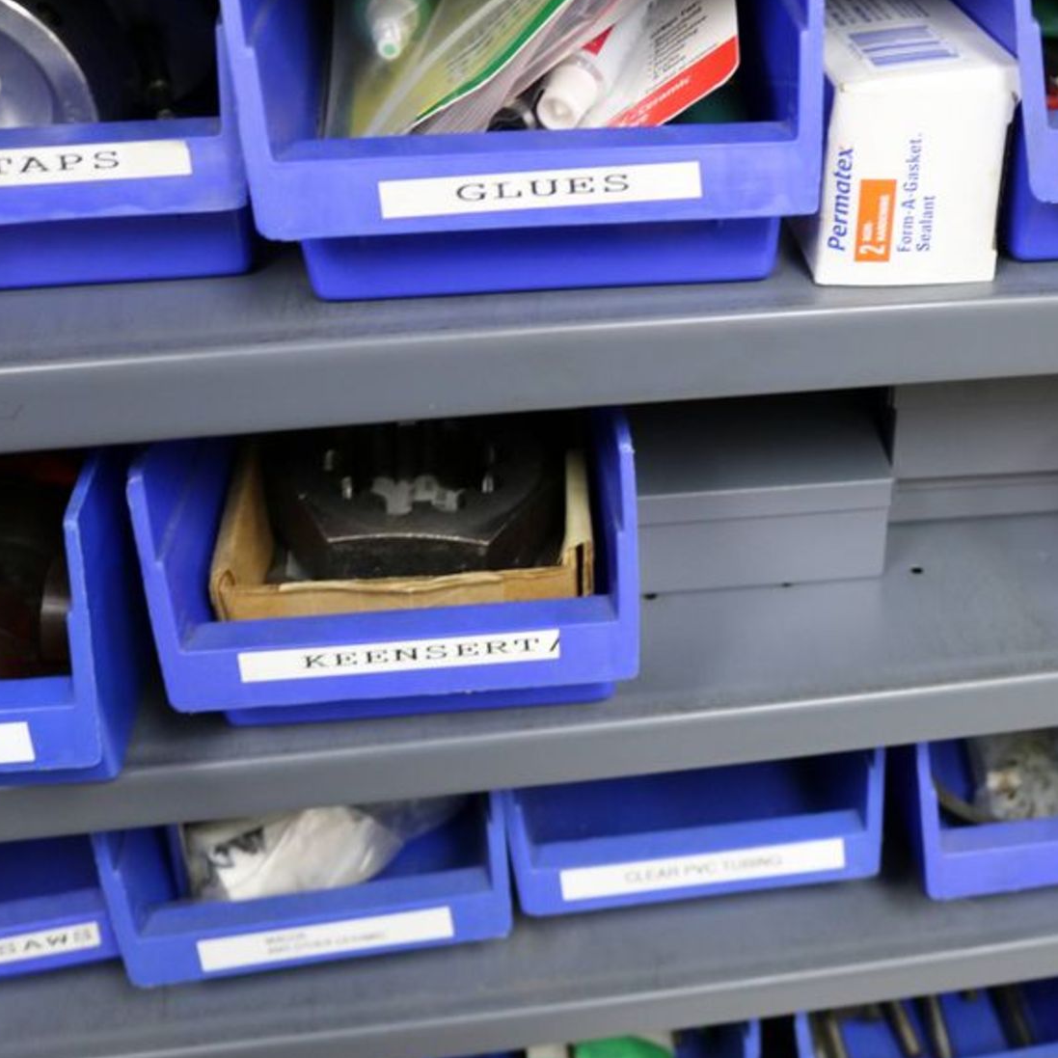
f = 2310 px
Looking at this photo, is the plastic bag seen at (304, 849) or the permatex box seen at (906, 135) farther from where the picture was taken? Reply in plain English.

Farther: the plastic bag

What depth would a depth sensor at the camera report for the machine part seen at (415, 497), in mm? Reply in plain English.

It's about 662 millimetres away.

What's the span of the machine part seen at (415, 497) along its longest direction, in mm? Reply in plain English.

Maybe 83 millimetres.

